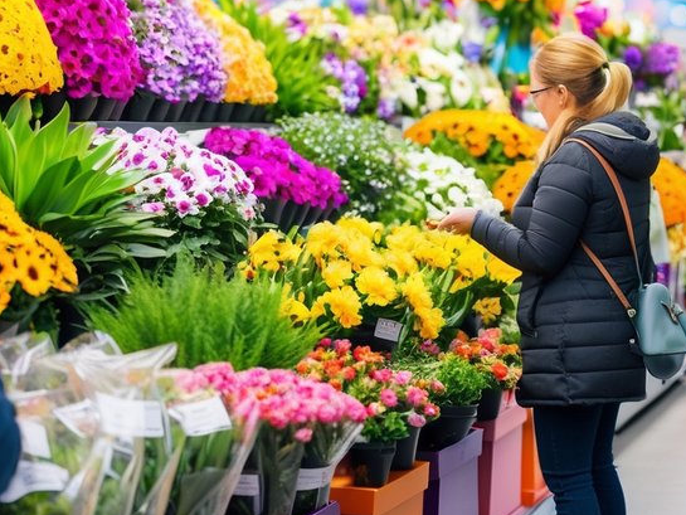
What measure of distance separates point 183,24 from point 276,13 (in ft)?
7.23

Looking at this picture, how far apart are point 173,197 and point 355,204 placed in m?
1.61

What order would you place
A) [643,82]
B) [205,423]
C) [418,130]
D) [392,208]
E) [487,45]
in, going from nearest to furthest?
[205,423] → [392,208] → [418,130] → [487,45] → [643,82]

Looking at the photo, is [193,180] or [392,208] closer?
[193,180]

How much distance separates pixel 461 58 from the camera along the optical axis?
7293 millimetres

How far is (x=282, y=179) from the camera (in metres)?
4.66

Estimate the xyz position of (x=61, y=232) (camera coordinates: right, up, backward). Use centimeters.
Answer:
(-64, 6, -343)

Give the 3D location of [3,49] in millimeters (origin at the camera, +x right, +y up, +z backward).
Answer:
(-826, 505, -3687)

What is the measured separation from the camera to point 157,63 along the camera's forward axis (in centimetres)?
446

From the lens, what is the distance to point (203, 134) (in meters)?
4.80

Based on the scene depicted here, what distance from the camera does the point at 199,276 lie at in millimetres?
3421

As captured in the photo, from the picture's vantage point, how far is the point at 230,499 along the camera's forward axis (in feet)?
10.7

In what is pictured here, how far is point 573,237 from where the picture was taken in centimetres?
392

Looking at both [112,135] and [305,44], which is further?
[305,44]

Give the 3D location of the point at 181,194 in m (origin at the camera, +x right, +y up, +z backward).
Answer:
(-0.41, 0.16, -3.87)

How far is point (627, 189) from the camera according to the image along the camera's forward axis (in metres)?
4.03

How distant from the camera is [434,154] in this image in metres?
6.05

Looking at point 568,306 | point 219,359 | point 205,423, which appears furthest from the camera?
point 568,306

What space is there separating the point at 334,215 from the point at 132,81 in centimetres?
120

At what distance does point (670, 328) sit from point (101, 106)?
170 cm

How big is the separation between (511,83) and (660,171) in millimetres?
1119

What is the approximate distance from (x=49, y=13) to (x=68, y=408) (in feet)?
5.91
